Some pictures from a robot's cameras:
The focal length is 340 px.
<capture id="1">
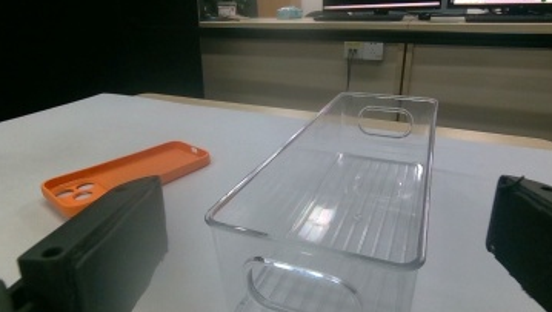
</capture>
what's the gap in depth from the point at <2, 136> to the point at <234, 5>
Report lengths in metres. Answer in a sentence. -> The depth of the point at <234, 5> minus the depth of the point at <2, 136> comes out to 1.772 m.
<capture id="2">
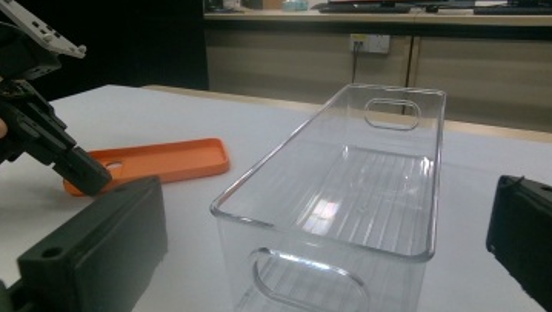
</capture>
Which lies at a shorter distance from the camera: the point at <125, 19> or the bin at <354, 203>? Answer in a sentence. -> The nearer to the camera, of the point at <125, 19> and the bin at <354, 203>, is the bin at <354, 203>.
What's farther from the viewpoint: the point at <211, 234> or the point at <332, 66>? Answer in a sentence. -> Given the point at <211, 234> and the point at <332, 66>, the farther one from the lens is the point at <332, 66>.
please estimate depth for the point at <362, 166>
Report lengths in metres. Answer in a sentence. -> Along the camera's viewing axis, the point at <362, 166> is 0.341 m out.
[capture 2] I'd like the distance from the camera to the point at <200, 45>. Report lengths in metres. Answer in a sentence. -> The point at <200, 45> has a depth from the camera of 1.433 m.
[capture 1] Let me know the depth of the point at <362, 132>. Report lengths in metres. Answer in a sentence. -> The camera sees the point at <362, 132> at a depth of 0.374 m.
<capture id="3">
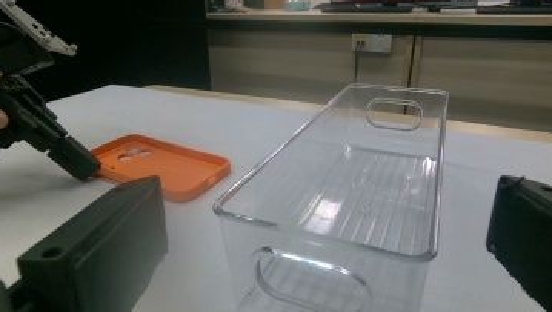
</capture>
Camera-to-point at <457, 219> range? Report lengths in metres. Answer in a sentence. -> From where the picture was taken, the point at <457, 219> is about 0.256 m away.
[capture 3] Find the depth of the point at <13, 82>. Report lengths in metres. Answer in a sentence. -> The picture puts the point at <13, 82> at a depth of 0.304 m.
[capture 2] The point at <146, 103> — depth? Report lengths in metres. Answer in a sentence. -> By my estimate, the point at <146, 103> is 0.584 m from the camera.
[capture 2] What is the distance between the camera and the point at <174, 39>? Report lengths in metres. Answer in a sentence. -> In camera coordinates, the point at <174, 39> has a depth of 1.465 m.
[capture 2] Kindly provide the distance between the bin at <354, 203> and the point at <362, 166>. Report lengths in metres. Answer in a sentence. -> Going straight from the bin at <354, 203> to the point at <362, 166> covers 0.069 m.
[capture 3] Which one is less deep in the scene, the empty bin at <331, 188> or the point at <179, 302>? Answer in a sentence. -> Of the empty bin at <331, 188> and the point at <179, 302>, nearest the camera position is the point at <179, 302>.
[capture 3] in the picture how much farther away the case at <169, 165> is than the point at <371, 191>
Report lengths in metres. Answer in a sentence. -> The front-to-back separation from the point at <371, 191> back to the case at <169, 165> is 0.065 m.
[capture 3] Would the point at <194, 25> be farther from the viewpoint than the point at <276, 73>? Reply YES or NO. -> NO.
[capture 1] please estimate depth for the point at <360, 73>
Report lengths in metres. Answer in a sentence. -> The picture puts the point at <360, 73> at a depth of 1.532 m.
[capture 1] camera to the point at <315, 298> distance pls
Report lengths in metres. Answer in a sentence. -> Looking through the camera, the point at <315, 298> is about 0.162 m away.
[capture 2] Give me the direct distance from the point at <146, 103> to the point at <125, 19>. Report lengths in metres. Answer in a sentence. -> Measured in 3D, the distance from the point at <146, 103> to the point at <125, 19> is 1.151 m.
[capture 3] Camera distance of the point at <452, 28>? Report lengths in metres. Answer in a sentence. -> From the lens, the point at <452, 28> is about 0.984 m away.
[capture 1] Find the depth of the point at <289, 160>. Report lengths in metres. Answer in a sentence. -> The z-distance from the camera to the point at <289, 160> is 0.242 m.
